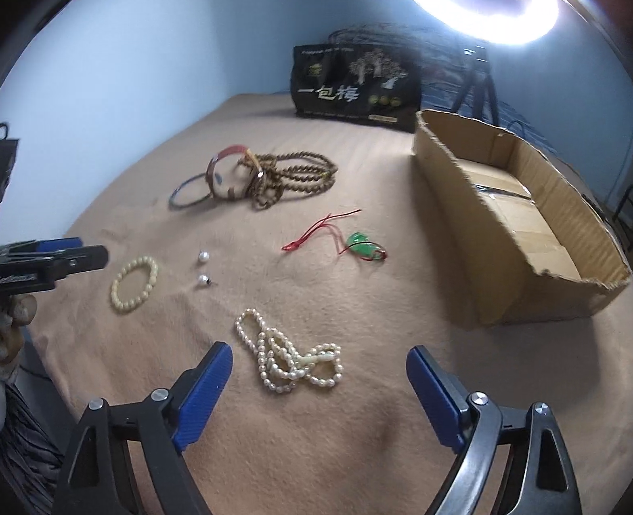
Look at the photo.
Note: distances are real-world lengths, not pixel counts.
**Distance of point column 255, row 266 relative to point column 358, row 401?**
around 120 millimetres

**Guess how far point column 266, row 232 is from the lens.**
around 208 millimetres

**Say the depth of point column 313, row 282.**
around 170 millimetres

**Tell me how far it is between point column 245, row 344 and point column 282, row 138.**
around 311 millimetres

**How far apart are point column 313, row 282 and point column 266, row 232 in real space, point to point?**
around 67 millimetres

**Where along the depth axis is point column 245, row 344, counting from the camera?**
around 145 millimetres

**How much distance separates the camera from point column 358, row 401?**
around 116 millimetres

